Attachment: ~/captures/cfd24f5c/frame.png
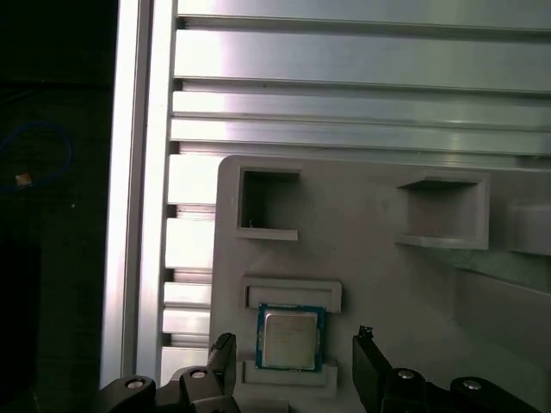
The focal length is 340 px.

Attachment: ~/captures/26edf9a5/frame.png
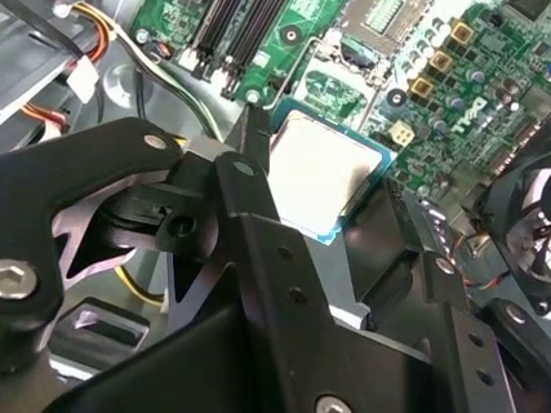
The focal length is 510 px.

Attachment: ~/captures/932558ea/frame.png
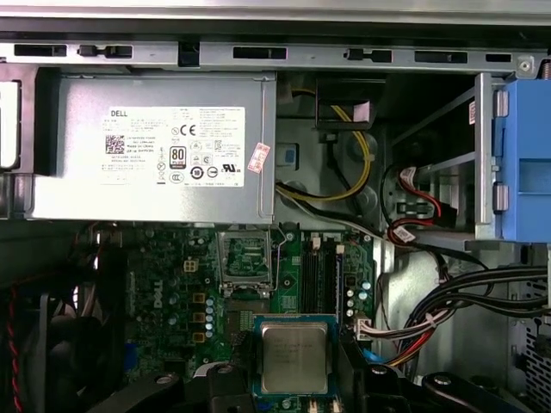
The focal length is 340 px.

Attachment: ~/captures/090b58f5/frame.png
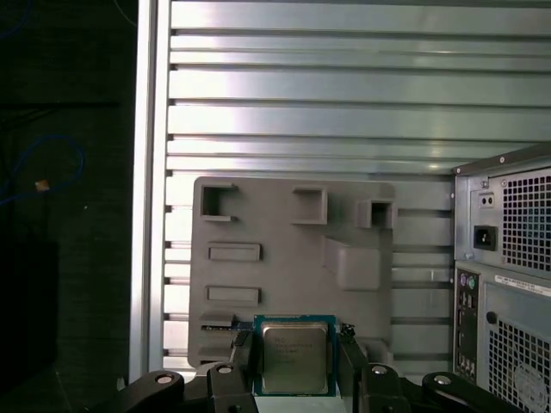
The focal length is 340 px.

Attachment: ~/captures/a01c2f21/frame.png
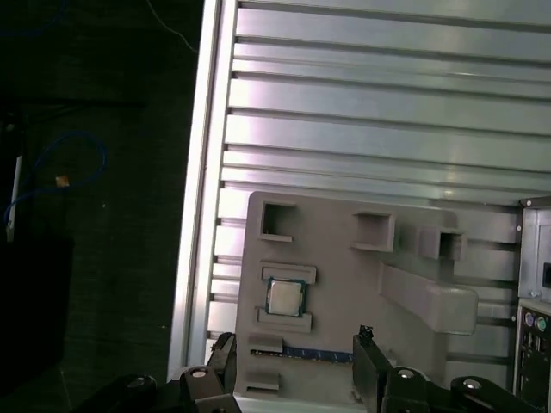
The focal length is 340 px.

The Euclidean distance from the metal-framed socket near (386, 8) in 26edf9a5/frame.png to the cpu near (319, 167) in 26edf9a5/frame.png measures seven inches.
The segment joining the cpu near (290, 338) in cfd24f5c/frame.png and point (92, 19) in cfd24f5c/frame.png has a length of fifty-one inches.
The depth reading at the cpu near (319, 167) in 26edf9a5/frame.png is six inches.
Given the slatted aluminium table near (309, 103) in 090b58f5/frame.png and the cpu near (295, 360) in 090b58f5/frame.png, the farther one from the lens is the slatted aluminium table.
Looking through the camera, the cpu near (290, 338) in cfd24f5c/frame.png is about seven inches away.
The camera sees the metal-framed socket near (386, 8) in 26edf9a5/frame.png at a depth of eleven inches.
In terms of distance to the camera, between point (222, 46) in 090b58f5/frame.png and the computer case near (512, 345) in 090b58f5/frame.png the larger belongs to point (222, 46) in 090b58f5/frame.png.
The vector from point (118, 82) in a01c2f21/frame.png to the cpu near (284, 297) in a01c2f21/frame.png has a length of forty-eight inches.
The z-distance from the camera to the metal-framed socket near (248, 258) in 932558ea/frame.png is thirteen inches.
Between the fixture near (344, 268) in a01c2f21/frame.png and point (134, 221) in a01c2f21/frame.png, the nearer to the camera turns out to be the fixture near (344, 268) in a01c2f21/frame.png.
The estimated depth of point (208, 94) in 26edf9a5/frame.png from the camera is thirteen inches.
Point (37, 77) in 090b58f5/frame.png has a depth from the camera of forty-nine inches.
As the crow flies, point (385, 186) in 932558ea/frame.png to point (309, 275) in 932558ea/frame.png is four inches.
